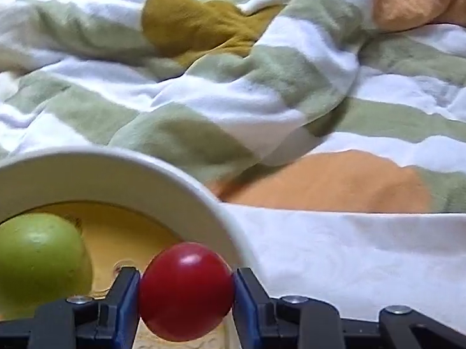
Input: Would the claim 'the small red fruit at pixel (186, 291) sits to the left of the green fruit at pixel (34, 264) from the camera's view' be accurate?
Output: No.
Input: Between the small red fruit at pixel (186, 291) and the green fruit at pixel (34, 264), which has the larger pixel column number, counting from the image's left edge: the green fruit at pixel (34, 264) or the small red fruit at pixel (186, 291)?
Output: The small red fruit.
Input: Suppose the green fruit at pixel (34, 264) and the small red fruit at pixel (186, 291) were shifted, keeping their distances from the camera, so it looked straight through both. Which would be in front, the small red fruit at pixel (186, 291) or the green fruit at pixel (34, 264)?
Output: The small red fruit.
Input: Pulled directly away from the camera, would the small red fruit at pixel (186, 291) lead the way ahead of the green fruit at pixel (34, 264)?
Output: No.
